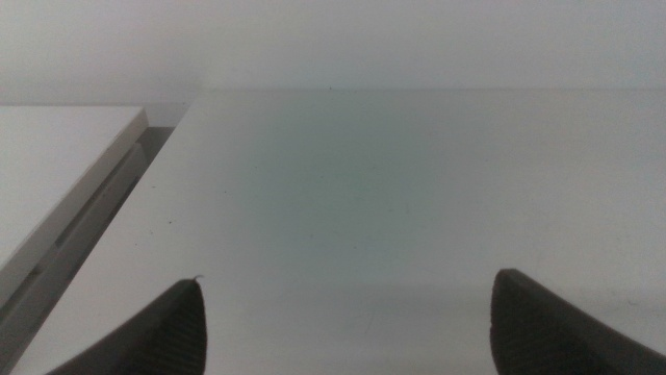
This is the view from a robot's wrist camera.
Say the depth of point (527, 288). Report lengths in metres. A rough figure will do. Approximately 0.10 metres.
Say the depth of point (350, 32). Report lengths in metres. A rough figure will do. Approximately 0.57 metres.
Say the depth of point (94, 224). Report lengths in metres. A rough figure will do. Approximately 0.47 metres.
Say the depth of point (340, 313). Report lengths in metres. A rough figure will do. Approximately 0.32 metres.
